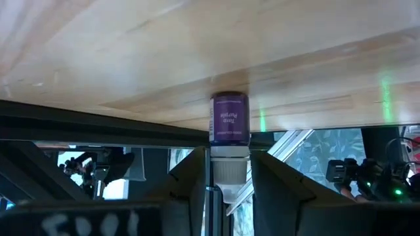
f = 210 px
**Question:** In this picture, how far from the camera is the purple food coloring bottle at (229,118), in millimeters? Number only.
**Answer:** 93

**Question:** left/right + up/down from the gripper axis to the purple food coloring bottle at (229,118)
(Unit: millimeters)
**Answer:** 2 to the left, then 24 up

